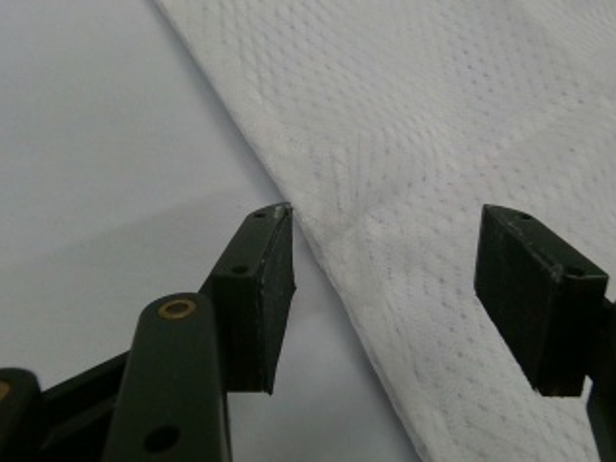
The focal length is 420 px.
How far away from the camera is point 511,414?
0.107 meters

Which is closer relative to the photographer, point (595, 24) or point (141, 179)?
point (141, 179)

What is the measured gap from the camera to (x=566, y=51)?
18.4 centimetres

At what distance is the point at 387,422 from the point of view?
0.118 metres

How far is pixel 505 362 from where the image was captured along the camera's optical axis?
113 millimetres

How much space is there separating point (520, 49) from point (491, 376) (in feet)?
0.479

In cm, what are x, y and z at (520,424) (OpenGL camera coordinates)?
(5.7, -5.2, -10.6)

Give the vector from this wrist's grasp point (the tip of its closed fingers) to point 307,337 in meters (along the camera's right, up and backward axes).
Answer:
(-0.020, -0.029, -0.011)

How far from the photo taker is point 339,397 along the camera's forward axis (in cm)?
11.8

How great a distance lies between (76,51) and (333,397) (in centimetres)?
13.3

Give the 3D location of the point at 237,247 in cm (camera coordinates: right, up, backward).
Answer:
(-1.4, -0.3, -8.3)

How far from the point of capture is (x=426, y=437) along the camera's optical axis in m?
0.117

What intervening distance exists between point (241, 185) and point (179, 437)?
0.307ft

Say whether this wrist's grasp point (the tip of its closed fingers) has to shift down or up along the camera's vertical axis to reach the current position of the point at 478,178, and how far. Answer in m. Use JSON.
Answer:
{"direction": "up", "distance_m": 0.022}

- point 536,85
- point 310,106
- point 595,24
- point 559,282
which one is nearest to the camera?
point 559,282

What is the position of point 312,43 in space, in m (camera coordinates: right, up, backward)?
(0.002, 0.071, -0.157)

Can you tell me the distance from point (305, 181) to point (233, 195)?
2.3 cm

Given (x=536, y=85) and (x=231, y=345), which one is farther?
(x=536, y=85)

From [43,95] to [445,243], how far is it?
131 mm

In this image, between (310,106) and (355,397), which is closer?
(355,397)

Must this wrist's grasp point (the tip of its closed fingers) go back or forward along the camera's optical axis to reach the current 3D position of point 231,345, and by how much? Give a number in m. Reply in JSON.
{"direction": "back", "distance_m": 0.035}

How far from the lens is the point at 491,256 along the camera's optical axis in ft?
0.298

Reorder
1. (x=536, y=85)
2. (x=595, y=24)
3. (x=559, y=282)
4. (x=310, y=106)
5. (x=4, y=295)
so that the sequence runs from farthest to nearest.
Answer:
(x=595, y=24) > (x=536, y=85) > (x=310, y=106) > (x=4, y=295) > (x=559, y=282)

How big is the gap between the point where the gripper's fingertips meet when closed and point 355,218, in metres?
0.026

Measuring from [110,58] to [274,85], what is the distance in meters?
0.052

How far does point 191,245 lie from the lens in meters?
0.124

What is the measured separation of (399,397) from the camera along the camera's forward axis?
0.393 ft
